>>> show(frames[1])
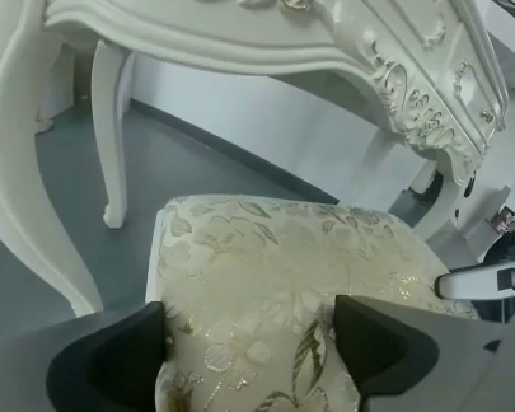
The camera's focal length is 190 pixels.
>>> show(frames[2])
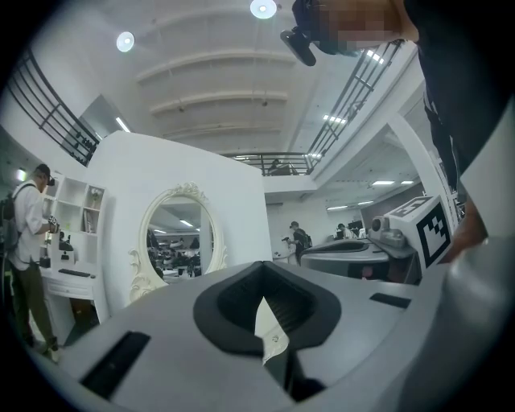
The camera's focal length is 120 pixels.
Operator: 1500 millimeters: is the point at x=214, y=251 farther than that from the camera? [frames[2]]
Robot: no
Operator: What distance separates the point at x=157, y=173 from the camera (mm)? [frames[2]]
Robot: 828
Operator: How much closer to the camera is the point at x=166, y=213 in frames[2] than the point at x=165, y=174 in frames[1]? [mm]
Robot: 259
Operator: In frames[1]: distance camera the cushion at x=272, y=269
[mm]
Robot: 107
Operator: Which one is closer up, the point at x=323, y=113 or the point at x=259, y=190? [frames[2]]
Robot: point at x=259, y=190
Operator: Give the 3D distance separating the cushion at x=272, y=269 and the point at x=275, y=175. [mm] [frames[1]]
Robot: 1158
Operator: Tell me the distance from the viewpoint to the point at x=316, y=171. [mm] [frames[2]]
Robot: 3103
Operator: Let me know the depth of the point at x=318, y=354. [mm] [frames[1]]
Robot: 87
